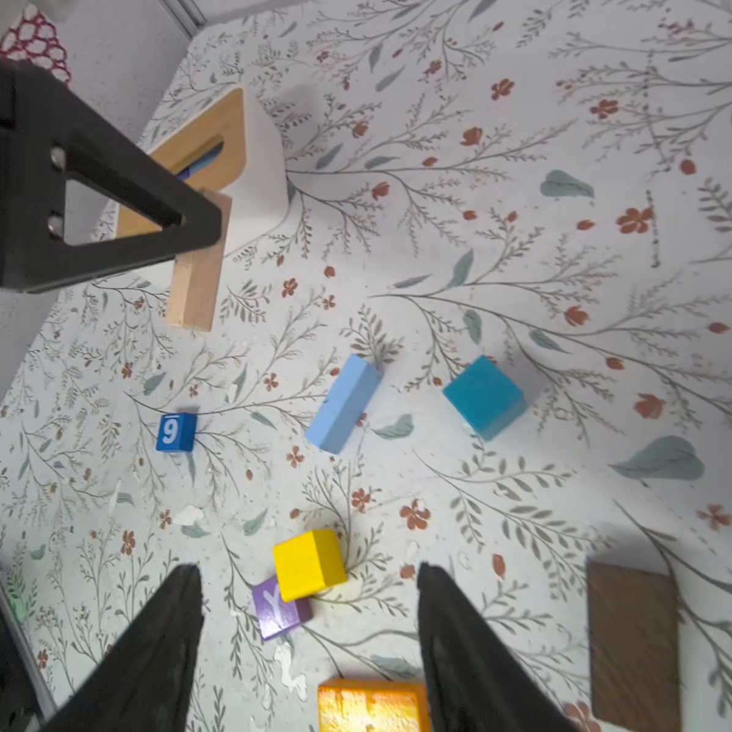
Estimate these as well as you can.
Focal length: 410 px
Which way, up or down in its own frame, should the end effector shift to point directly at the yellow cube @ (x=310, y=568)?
Down.
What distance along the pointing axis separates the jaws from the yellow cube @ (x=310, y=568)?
9.5 centimetres.
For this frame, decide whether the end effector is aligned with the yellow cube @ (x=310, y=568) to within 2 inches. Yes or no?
No.
